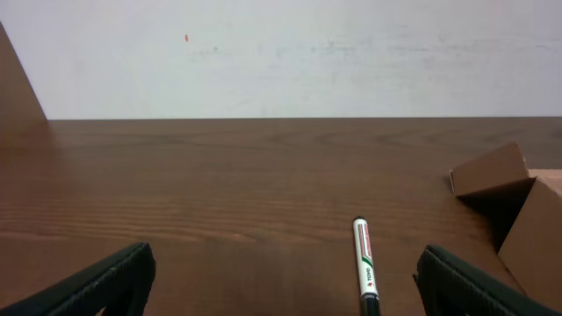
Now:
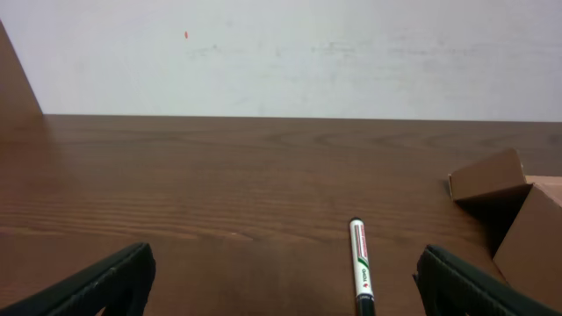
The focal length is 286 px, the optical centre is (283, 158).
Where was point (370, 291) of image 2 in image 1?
[374, 290]
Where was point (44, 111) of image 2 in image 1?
[48, 117]
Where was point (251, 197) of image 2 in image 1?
[254, 198]
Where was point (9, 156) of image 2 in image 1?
[14, 162]
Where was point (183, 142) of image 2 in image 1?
[186, 145]
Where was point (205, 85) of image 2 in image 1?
[205, 87]
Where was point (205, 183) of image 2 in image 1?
[207, 184]
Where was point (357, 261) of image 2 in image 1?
[361, 260]
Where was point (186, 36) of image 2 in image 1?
[187, 39]
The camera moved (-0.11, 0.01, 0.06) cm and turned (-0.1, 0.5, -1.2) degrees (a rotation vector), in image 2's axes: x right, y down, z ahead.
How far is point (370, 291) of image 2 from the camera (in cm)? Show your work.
Same point in image 1: (374, 290)
Lens distortion: small
Without the rotation = (374, 290) rotated by (0.1, -0.5, 1.2) degrees = (368, 291)
Disparity in x = 368 - 370 = -2 px, too small to triangulate
Estimated depth ~ 25.1 cm
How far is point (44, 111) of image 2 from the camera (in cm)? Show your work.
Same point in image 1: (48, 117)
Lens distortion: small
Without the rotation = (48, 117) rotated by (0.1, -0.5, 1.2) degrees = (45, 111)
Disparity in x = 45 - 44 = 1 px, too small to triangulate
Estimated depth ~ 64.1 cm
